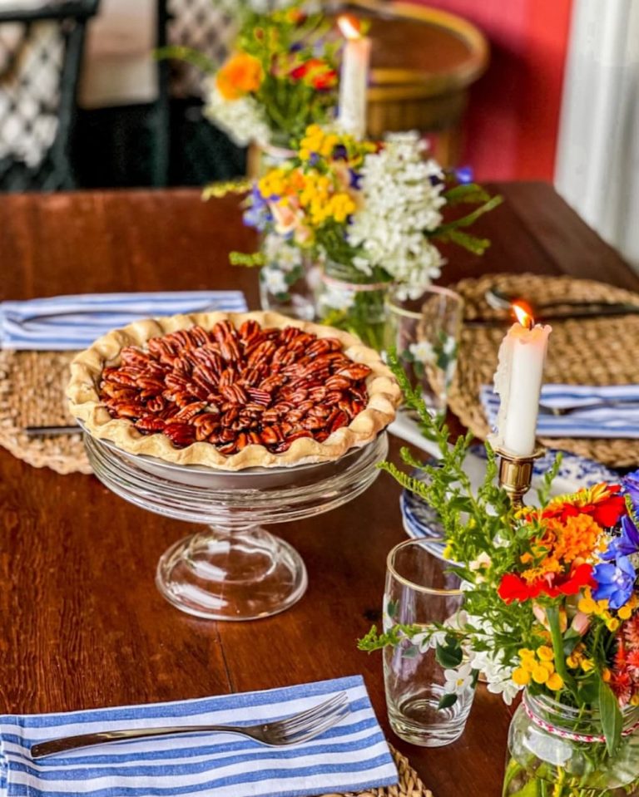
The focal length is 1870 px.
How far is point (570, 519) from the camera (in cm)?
112.3
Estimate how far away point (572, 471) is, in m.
1.561
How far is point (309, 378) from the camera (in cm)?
145.4
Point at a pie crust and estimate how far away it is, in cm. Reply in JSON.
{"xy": [209, 451], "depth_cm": 132.8}
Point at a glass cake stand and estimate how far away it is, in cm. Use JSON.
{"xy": [234, 523], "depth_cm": 134.8}
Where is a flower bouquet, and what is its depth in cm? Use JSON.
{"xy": [365, 219], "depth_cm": 162.7}
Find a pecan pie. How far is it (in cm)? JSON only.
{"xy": [232, 390], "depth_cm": 142.8}
